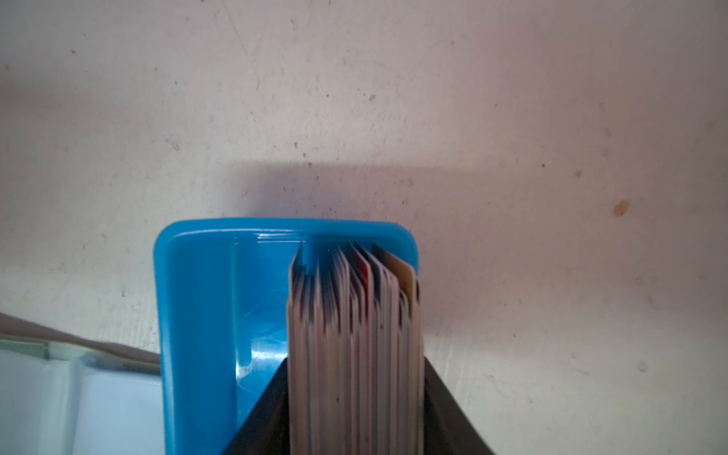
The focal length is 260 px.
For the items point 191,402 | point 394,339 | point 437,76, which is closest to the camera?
point 394,339

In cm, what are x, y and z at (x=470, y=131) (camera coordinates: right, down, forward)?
(5.9, -4.4, 12.4)

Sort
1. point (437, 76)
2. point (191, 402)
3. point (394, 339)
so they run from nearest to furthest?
point (394, 339), point (191, 402), point (437, 76)

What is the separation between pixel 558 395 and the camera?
13.1 cm

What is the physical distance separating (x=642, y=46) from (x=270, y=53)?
0.575ft

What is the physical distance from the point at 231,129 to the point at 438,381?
0.133 meters

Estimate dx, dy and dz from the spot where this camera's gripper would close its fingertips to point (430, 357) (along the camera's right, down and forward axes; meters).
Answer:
(0.043, 0.013, 0.038)

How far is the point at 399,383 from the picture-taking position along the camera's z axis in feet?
0.228

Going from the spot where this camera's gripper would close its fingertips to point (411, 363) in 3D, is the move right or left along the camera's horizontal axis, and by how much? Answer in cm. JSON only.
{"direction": "right", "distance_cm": 1.8}

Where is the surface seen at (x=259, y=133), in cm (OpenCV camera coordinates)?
(-4.4, -4.3, 12.6)

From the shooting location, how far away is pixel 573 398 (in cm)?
13.1

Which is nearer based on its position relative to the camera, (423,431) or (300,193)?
(423,431)

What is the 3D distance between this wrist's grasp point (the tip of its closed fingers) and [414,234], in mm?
66

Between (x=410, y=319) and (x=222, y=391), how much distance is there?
96 millimetres

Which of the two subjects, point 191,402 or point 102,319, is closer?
point 191,402

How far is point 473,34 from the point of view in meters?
0.121

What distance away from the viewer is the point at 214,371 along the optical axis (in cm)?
10.9

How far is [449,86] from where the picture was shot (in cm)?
12.2

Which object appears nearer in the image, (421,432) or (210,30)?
(421,432)

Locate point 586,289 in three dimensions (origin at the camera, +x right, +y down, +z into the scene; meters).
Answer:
(0.119, 0.029, 0.127)

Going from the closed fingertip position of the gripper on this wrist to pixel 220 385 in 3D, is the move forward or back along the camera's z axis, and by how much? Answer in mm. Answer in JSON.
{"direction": "forward", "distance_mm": 19}

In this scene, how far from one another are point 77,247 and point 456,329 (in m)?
0.201

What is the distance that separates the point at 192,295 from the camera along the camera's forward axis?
0.098 meters

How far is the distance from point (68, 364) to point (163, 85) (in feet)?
0.485

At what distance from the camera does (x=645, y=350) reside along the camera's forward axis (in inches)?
5.04

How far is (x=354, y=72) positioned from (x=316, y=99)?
2.2cm

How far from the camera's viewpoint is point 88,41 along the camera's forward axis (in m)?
0.126
